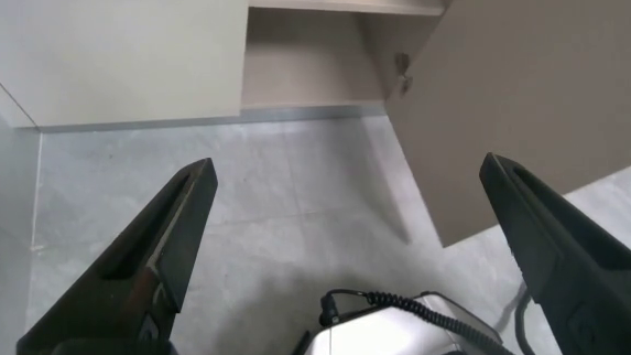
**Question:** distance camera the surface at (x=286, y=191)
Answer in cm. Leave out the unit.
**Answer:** 88.3

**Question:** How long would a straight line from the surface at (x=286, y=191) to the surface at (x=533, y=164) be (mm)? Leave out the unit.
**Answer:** 534

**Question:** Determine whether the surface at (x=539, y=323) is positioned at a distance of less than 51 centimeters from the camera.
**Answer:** No.

